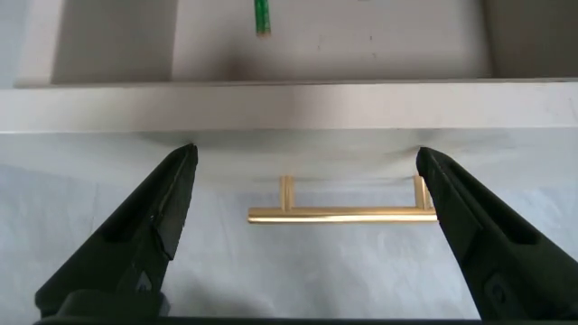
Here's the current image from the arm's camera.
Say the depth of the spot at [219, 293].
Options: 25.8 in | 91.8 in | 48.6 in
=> 25.8 in
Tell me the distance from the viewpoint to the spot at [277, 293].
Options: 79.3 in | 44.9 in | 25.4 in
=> 25.4 in
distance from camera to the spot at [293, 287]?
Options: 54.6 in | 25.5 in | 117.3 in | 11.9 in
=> 25.5 in
